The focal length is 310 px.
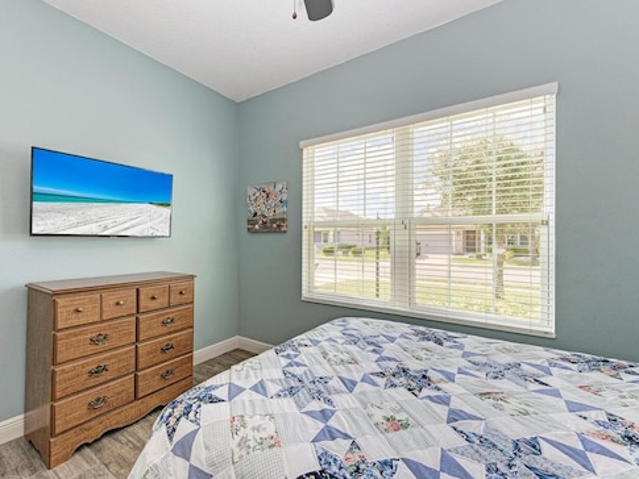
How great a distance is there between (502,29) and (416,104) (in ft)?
2.12

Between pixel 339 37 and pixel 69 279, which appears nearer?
pixel 69 279

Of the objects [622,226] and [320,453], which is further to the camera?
[622,226]

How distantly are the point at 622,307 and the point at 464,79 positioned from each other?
168 centimetres

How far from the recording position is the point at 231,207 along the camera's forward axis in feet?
10.9

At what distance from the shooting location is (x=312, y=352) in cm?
154

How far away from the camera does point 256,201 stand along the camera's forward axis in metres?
3.26

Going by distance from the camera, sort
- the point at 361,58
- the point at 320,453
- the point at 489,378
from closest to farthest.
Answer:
1. the point at 320,453
2. the point at 489,378
3. the point at 361,58

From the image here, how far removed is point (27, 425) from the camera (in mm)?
1690

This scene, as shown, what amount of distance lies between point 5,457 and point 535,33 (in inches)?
160

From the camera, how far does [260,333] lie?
3.26 metres

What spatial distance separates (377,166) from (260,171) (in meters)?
1.28

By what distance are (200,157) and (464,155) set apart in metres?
2.32

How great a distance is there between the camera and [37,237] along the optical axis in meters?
1.77

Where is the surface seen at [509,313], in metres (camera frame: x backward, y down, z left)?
(-2.22, 0.49, -1.21)

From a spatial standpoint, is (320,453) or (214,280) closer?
(320,453)

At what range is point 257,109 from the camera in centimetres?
325

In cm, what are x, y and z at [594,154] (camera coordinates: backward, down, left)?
(-198, -49, -154)

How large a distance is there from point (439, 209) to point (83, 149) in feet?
8.75

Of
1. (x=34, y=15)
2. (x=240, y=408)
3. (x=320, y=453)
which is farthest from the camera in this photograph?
(x=34, y=15)

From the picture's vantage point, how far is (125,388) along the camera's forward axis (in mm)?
1864

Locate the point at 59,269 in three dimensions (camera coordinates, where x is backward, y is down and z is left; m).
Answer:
(-1.89, 0.21, 1.80)

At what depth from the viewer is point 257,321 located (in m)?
3.28
